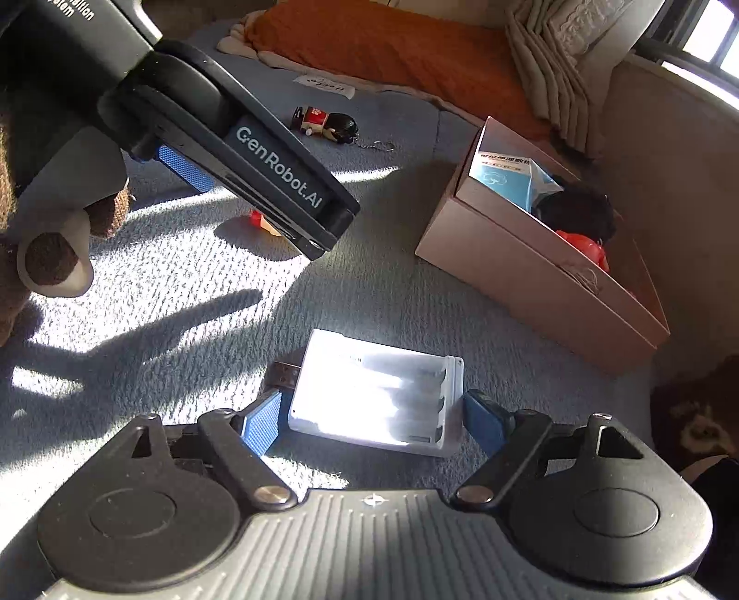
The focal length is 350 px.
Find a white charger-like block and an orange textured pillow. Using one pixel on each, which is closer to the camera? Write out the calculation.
White charger-like block: pixel (360, 392), depth ~ 13.1 cm
Orange textured pillow: pixel (460, 63), depth ~ 51.3 cm
Depths: 13.1 < 51.3
Closer to the camera: white charger-like block
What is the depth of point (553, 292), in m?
0.21
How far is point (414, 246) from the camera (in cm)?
24.5
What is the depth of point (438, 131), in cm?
41.4
